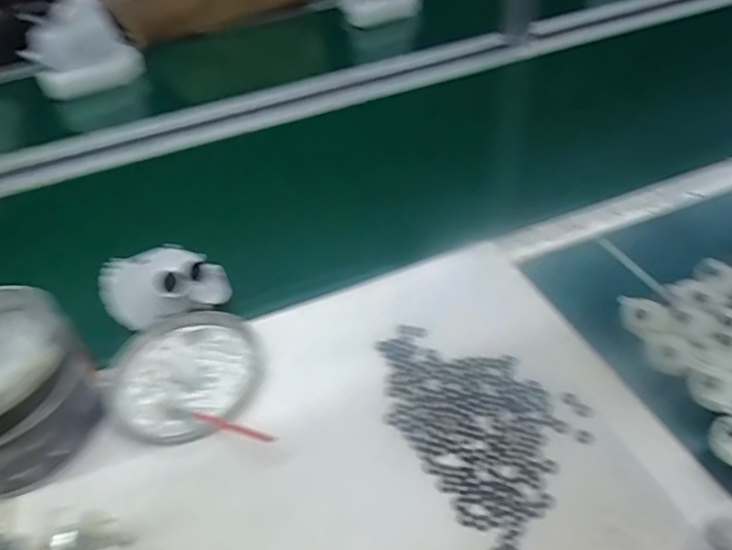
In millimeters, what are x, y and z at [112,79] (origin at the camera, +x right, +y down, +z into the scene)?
(-473, -364, 989)

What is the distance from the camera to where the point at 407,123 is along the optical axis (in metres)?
1.066

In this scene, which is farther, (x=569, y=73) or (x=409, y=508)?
(x=569, y=73)

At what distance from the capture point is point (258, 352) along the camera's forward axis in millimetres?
477

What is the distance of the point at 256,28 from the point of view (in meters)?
1.145

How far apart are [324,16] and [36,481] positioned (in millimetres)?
1004

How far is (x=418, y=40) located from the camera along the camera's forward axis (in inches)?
42.41

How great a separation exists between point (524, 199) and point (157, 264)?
100.6cm

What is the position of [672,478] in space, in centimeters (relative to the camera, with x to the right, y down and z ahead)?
(20.8, 13.8, 36.0)

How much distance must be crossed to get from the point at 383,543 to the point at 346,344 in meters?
0.172

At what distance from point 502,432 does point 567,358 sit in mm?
89

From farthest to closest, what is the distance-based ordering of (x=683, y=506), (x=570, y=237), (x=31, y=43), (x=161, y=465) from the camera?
(x=31, y=43), (x=570, y=237), (x=161, y=465), (x=683, y=506)

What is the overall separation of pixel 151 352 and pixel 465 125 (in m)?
0.787

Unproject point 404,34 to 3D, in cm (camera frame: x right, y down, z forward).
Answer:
(7.8, -48.5, 106.8)

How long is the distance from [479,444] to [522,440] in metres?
0.032

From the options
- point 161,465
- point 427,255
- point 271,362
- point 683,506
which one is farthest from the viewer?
point 427,255

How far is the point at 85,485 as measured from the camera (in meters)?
0.396

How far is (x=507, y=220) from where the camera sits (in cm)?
125.3

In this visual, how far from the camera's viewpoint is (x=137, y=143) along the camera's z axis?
1.034 metres

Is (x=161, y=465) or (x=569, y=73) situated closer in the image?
(x=161, y=465)

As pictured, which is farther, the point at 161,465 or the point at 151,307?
the point at 151,307

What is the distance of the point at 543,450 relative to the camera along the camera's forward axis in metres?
0.386

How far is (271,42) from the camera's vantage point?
1.164 m
